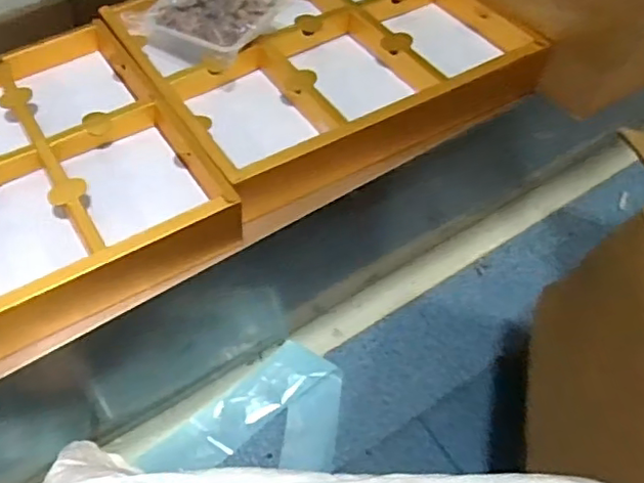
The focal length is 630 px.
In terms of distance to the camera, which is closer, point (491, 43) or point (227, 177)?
point (227, 177)

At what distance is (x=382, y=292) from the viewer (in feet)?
3.637

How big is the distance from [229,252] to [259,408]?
1.181ft

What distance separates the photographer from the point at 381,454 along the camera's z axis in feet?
3.160

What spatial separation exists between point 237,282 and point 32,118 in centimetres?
38.0

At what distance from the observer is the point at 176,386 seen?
3.058ft

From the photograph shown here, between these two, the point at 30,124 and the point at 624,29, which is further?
the point at 624,29

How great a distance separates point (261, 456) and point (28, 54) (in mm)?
666

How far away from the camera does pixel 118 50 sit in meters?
0.770

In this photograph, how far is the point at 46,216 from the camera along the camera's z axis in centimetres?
66.0

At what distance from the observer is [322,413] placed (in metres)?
0.978

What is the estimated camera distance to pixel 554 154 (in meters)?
1.303

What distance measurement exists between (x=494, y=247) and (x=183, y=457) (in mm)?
652

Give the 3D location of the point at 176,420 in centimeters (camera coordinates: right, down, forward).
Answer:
(-22.3, 27.0, 92.6)

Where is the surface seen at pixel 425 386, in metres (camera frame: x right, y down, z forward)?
(0.152, 0.229, 1.046)

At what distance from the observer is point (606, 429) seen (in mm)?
686

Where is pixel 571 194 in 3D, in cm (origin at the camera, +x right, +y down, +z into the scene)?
(44.9, -8.8, 128.0)

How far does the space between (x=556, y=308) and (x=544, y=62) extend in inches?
12.16

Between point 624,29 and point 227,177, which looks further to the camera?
point 624,29

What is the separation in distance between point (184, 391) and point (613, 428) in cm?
55.2

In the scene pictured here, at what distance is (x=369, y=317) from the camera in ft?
3.587
